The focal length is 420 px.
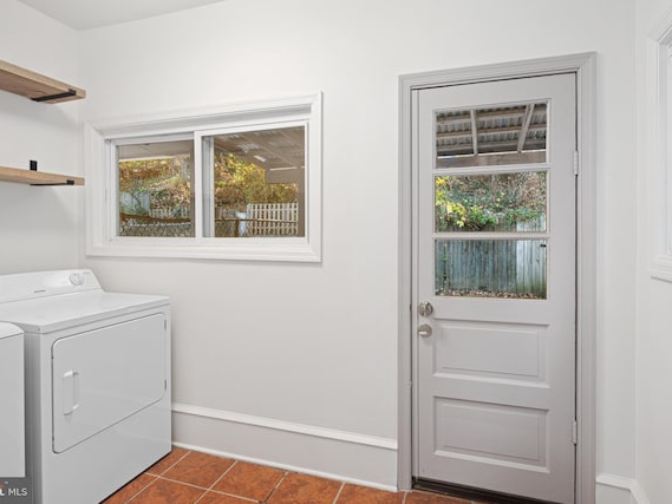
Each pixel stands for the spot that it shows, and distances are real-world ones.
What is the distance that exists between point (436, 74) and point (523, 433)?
180 centimetres

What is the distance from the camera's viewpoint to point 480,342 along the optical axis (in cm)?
207

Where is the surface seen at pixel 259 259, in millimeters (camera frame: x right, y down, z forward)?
(-445, 41, 2400)

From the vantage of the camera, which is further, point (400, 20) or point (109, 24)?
point (109, 24)

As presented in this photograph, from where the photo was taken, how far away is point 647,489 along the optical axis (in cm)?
173

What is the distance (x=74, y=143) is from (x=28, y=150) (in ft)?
1.10

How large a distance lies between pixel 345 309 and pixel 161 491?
1.33 m

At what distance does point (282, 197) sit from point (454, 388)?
4.64ft

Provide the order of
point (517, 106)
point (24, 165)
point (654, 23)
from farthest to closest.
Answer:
point (24, 165) → point (517, 106) → point (654, 23)

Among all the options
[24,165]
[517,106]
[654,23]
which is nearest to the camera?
[654,23]

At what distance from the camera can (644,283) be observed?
1.76 m

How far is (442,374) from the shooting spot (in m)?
2.13

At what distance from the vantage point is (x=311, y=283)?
7.60 ft

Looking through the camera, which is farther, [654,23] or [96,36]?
[96,36]

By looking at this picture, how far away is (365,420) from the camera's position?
7.30 feet

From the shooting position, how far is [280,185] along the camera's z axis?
2.48 m

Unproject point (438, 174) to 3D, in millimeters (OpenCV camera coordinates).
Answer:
(518, -393, 2110)

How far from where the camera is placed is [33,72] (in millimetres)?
2322

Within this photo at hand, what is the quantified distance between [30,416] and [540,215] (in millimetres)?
2465

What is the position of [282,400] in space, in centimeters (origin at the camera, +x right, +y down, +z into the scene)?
(-31, 85, 238)

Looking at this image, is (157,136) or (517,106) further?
(157,136)

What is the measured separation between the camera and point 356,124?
7.23 feet

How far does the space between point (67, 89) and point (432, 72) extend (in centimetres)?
206
